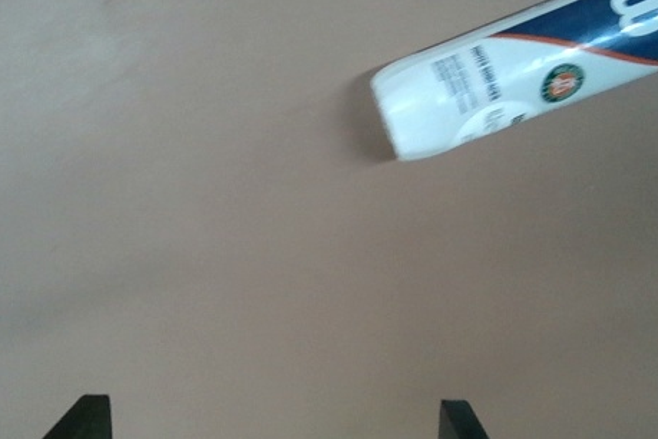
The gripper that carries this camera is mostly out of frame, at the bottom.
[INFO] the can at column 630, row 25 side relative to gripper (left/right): right
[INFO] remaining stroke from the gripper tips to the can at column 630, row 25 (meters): 0.21
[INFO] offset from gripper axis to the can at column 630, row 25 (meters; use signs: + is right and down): 0.22, -0.17
